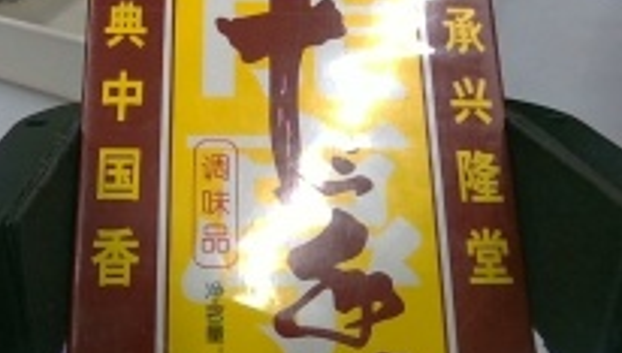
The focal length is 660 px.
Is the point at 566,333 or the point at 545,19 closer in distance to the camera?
the point at 566,333

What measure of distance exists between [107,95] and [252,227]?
24mm

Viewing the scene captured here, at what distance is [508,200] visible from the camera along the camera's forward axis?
8.3 cm

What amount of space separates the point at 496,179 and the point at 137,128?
0.045m

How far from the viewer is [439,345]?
0.252ft

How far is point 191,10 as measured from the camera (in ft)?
0.278

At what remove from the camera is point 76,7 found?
0.348 meters

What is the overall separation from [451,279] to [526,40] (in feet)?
1.070

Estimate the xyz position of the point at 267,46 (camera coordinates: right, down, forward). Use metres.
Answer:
(-0.006, -0.017, 0.085)

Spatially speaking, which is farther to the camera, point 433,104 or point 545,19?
point 545,19

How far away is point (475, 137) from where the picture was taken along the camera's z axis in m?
0.085

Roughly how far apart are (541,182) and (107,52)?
5.5 centimetres

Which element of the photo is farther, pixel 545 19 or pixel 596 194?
pixel 545 19

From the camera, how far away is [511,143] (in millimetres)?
84

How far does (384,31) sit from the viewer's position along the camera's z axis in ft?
0.288

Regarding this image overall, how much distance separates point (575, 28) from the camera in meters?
0.387

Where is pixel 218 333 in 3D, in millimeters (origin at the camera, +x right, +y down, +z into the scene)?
(-11, 18, 73)

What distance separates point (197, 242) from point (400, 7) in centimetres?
4.2

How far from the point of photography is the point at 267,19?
0.086 metres

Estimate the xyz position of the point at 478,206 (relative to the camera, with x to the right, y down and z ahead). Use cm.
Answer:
(2.0, 0.4, 8.2)

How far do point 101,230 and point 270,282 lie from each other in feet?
0.067
